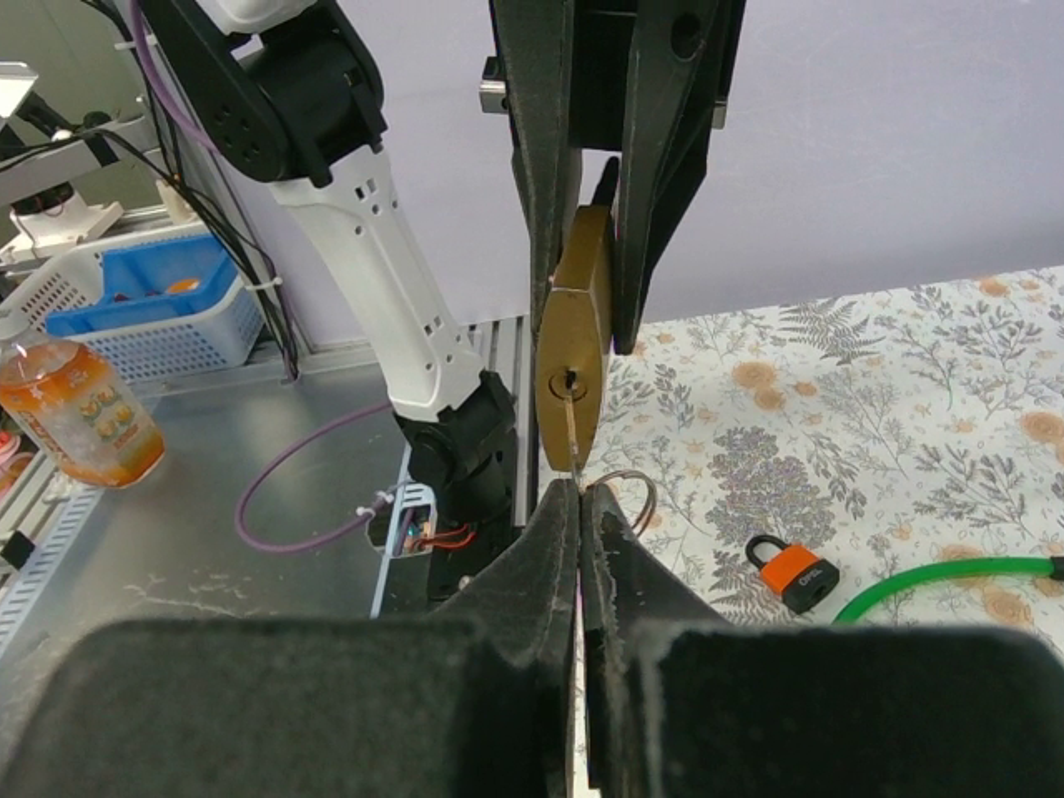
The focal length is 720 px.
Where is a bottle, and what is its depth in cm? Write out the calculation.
Position in the image: (73, 406)
Opposite edges: (27, 433), (105, 361)
Apparent span = √((105 − 27)² + (433 − 361)²) = 106 px
True span ≈ 10.0 cm
Depth = focal length × true span / apparent span = 720 × 10.0 / 106 = 67.9 cm
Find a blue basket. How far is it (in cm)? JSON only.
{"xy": [147, 266], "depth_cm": 96.6}
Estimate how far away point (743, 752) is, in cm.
3.0
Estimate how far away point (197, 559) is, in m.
0.670
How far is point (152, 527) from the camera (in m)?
0.709
